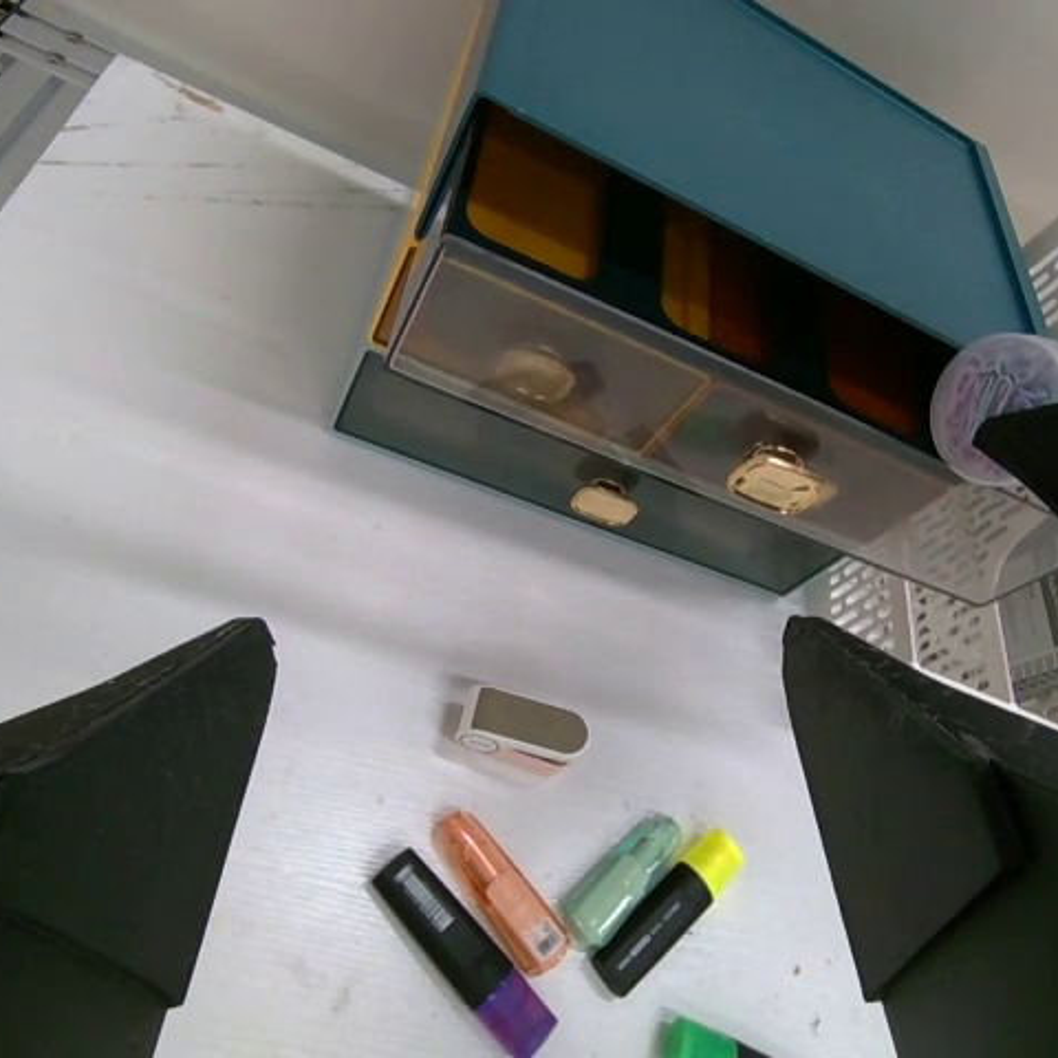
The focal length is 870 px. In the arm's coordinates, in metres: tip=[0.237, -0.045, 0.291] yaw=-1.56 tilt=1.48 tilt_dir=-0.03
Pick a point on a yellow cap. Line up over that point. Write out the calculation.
Yellow cap: at (713, 858)
Spot straight below the gripper: (249, 914)
Gap right in the picture ≈ 0.233 m
Gap up in the picture ≈ 0.044 m
Picture right, in the arm's axes = (cos(yaw), sin(yaw)) = (cos(-1.56), sin(-1.56)) = (0.011, -1.000)
Picture up, in the arm's axes = (-sin(yaw), cos(yaw)) = (1.000, 0.011)
Move = gap right × picture right + gap up × picture up = 0.233 × (0.011, -1.000) + 0.044 × (1.000, 0.011) = (0.047, -0.233) m
Goal = tip + move = (0.237, -0.045) + (0.047, -0.233) = (0.284, -0.278) m
Length of the move = √(0.047² + (-0.233)²) = 0.238 m
Already lined up (within 0.02 m)? 0.238 ≥ 0.02, so no
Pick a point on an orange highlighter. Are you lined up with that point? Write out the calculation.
Orange highlighter: at (521, 915)
Spot straight below the gripper: (249, 914)
Gap right in the picture ≈ 0.121 m
Gap up in the picture ≈ 0.008 m
Picture right, in the arm's axes = (cos(yaw), sin(yaw)) = (cos(-1.56), sin(-1.56)) = (0.011, -1.000)
Picture up, in the arm's axes = (-sin(yaw), cos(yaw)) = (1.000, 0.011)
Move = gap right × picture right + gap up × picture up = 0.121 × (0.011, -1.000) + 0.008 × (1.000, 0.011) = (0.009, -0.121) m
Goal = tip + move = (0.237, -0.045) + (0.009, -0.121) = (0.246, -0.166) m
Length of the move = √(0.009² + (-0.121)²) = 0.121 m
Lined up (within 0.02 m)? 0.121 ≥ 0.02, so no
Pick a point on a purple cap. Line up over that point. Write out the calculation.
Purple cap: at (516, 1015)
Spot straight below the gripper: (249, 914)
Gap right in the picture ≈ 0.121 m
Gap up in the picture ≈ -0.034 m
Picture right, in the arm's axes = (cos(yaw), sin(yaw)) = (cos(-1.56), sin(-1.56)) = (0.011, -1.000)
Picture up, in the arm's axes = (-sin(yaw), cos(yaw)) = (1.000, 0.011)
Move = gap right × picture right + gap up × picture up = 0.121 × (0.011, -1.000) + (-0.034) × (1.000, 0.011) = (-0.033, -0.121) m
Goal = tip + move = (0.237, -0.045) + (-0.033, -0.121) = (0.204, -0.166) m
Length of the move = √((-0.033)² + (-0.121)²) = 0.125 m
Already lined up (within 0.02 m)? 0.125 ≥ 0.02, so no
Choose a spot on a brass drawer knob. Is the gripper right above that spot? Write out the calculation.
Brass drawer knob: at (600, 501)
Spot straight below the gripper: (249, 914)
Gap right in the picture ≈ 0.151 m
Gap up in the picture ≈ 0.232 m
Picture right, in the arm's axes = (cos(yaw), sin(yaw)) = (cos(-1.56), sin(-1.56)) = (0.011, -1.000)
Picture up, in the arm's axes = (-sin(yaw), cos(yaw)) = (1.000, 0.011)
Move = gap right × picture right + gap up × picture up = 0.151 × (0.011, -1.000) + 0.232 × (1.000, 0.011) = (0.234, -0.148) m
Goal = tip + move = (0.237, -0.045) + (0.234, -0.148) = (0.471, -0.193) m
Length of the move = √(0.234² + (-0.148)²) = 0.277 m
Lined up (within 0.02 m)? 0.277 ≥ 0.02, so no
